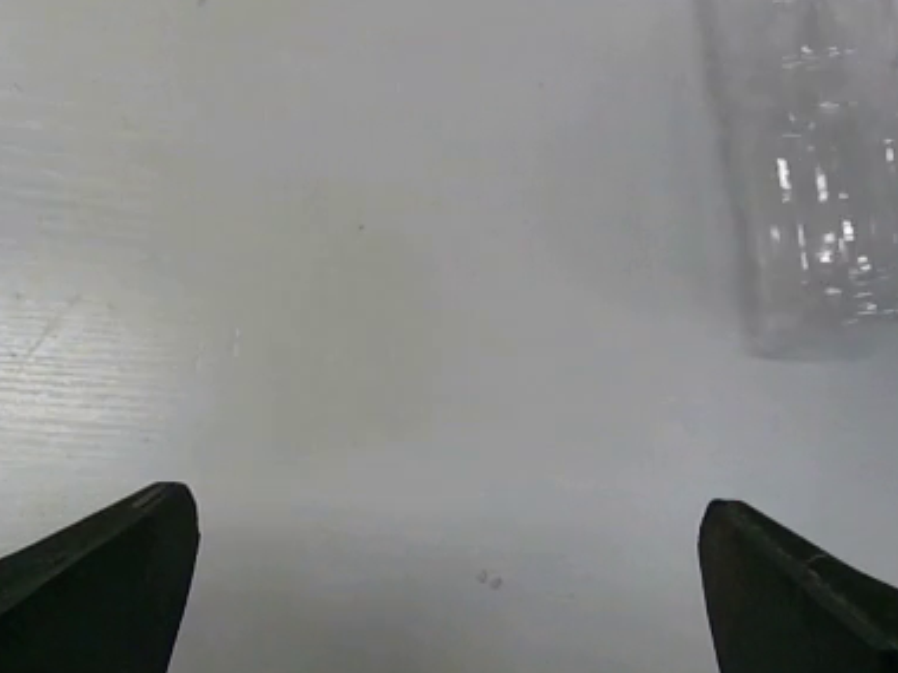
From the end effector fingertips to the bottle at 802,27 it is 33.0 cm.
